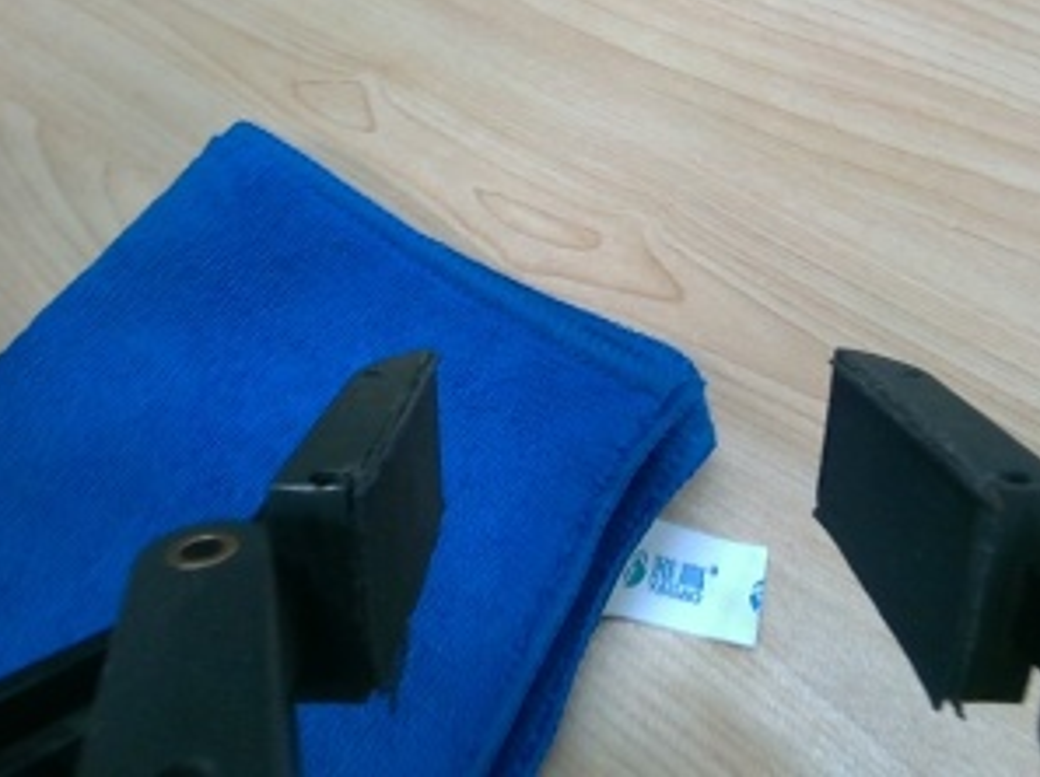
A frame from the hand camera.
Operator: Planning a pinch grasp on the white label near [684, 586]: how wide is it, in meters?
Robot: 0.020 meters
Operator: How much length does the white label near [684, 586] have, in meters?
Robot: 0.029 meters
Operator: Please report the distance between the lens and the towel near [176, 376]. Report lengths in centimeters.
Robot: 17.7 centimeters
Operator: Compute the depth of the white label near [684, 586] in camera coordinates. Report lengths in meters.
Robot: 0.155 meters
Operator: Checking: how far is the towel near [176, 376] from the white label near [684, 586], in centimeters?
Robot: 12.4 centimeters
